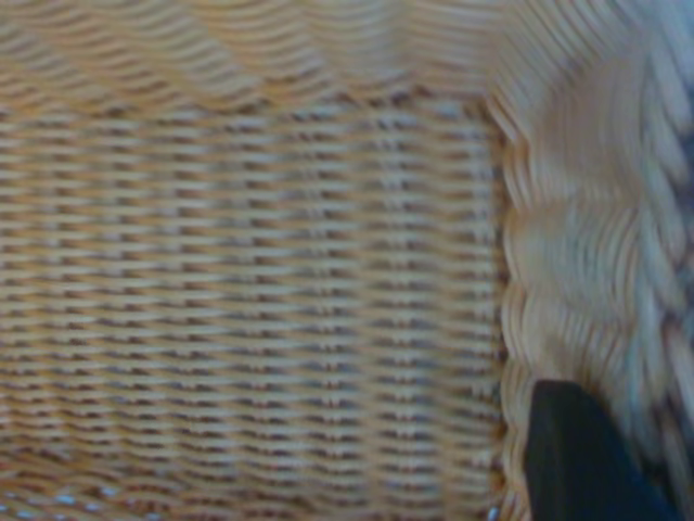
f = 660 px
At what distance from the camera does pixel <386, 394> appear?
Pixel <386, 394> is at a depth of 19.7 cm.
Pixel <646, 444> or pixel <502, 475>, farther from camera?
Measured from the camera, the farther of pixel <646, 444> and pixel <502, 475> is pixel <502, 475>.
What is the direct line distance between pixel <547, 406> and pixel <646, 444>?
A string stretched from pixel <547, 406> to pixel <646, 444> would measure 1.9 cm.
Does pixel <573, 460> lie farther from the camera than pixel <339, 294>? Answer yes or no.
no
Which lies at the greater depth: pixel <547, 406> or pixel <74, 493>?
Of pixel <547, 406> and pixel <74, 493>, the one farther from the camera is pixel <74, 493>.
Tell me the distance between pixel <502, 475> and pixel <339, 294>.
A straight line from pixel <502, 475> to pixel <339, 294> would be 6.9 cm long.
